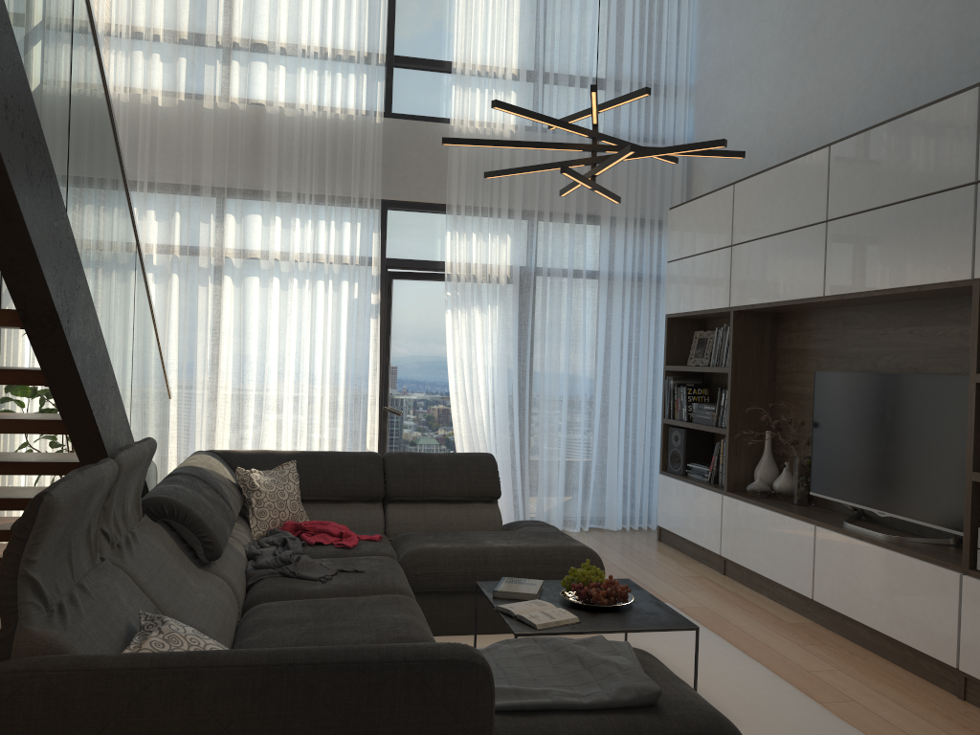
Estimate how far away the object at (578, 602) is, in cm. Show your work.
Edges: (560, 596), (634, 599)
True size ≈ 29.6 cm
Size in the image = √((634 − 560)² + (599 − 596)²) = 74 px
Focal length ≈ 850 px
Distance from the camera = focal length × true size ÷ size in the image = 850 × 29.6 ÷ 74 = 340.0 cm
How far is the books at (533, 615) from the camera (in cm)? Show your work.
Edges: (496, 606), (579, 621)
True size ≈ 31.6 cm
Size in the image = √((579 − 496)² + (621 − 606)²) = 84 px
Distance from the camera = focal length × true size ÷ size in the image = 850 × 31.6 ÷ 84 = 319.8 cm
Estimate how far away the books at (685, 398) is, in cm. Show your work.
Edges: (673, 377), (673, 419)
True size ≈ 31.6 cm
Size in the image = 419 − 377 = 42 px
Distance from the camera = focal length × true size ÷ size in the image = 850 × 31.6 ÷ 42 = 639.5 cm
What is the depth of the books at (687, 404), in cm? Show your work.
Edges: (690, 384), (690, 421)
True size ≈ 26.2 cm
Size in the image = 421 − 384 = 37 px
Distance from the camera = focal length × true size ÷ size in the image = 850 × 26.2 ÷ 37 = 601.9 cm
